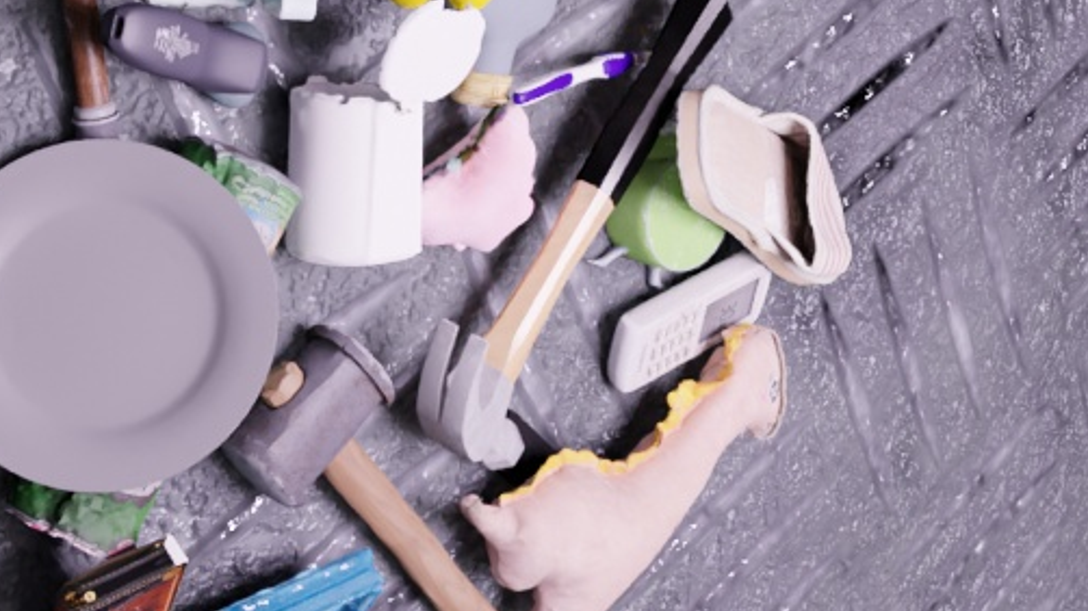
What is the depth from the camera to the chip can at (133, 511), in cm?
105.3
